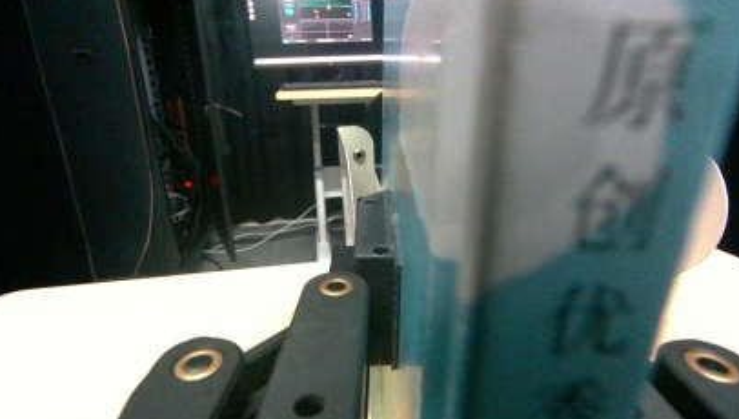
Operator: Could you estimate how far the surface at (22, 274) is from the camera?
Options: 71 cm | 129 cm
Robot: 129 cm
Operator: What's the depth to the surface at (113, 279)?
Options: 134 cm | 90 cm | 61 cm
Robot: 134 cm
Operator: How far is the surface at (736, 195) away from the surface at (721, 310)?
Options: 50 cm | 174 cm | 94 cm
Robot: 94 cm
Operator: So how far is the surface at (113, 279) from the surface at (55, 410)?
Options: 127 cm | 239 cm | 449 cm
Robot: 127 cm
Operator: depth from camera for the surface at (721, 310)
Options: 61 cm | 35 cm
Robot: 35 cm
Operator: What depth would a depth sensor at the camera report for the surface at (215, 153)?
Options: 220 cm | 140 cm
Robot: 140 cm
